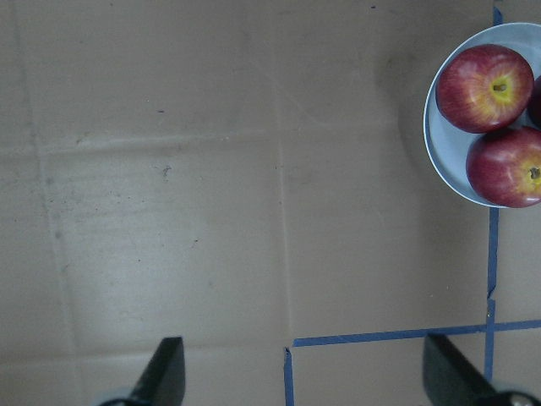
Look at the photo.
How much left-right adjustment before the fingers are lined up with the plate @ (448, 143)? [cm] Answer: 16.9 centimetres to the right
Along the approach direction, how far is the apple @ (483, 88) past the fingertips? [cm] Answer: about 19.6 centimetres
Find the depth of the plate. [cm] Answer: about 40.7 centimetres
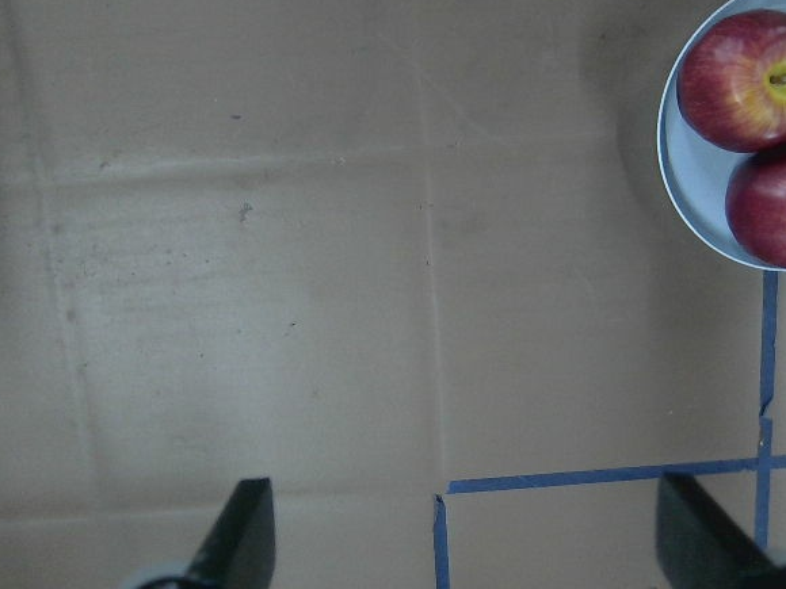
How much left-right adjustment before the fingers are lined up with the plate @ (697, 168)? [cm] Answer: 16.9 centimetres to the right
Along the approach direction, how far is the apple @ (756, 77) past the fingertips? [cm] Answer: about 19.6 centimetres
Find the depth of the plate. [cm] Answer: about 40.7 centimetres
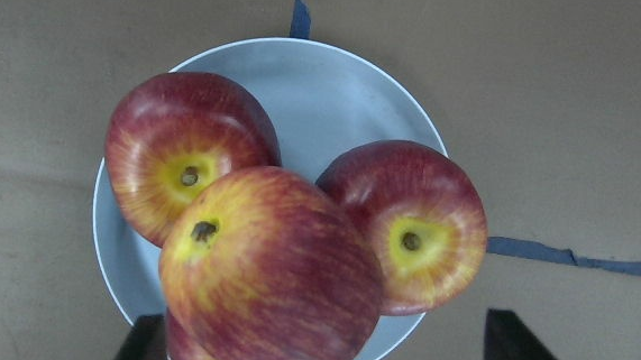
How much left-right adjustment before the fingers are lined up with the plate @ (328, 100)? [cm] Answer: 1.0 centimetres to the right
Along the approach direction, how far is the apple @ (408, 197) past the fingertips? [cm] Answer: about 5.6 centimetres
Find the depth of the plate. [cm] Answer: about 26.8 centimetres
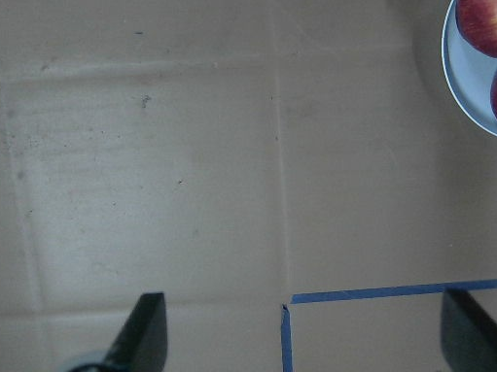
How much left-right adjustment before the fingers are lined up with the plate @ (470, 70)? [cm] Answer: 16.8 centimetres to the right
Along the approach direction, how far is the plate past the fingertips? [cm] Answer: about 25.9 centimetres
